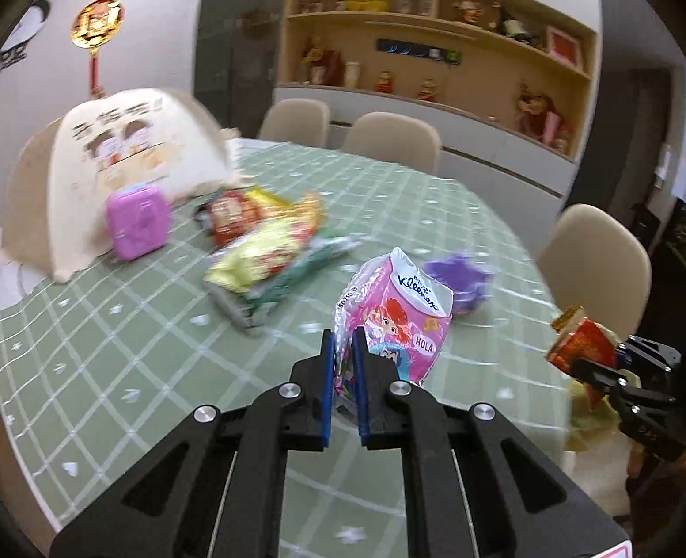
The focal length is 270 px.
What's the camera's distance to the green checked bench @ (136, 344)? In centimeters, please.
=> Around 19.2 cm.
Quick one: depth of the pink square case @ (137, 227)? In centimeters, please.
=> The camera is 25.5 cm from the pink square case @ (137, 227).
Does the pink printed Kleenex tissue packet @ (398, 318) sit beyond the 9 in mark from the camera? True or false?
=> False.
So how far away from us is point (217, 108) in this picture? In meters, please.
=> It's roughly 1.492 m from the lens.
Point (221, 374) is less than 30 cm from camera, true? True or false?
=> True.
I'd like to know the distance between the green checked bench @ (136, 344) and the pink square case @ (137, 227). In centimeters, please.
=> It comes to 15.1 cm.
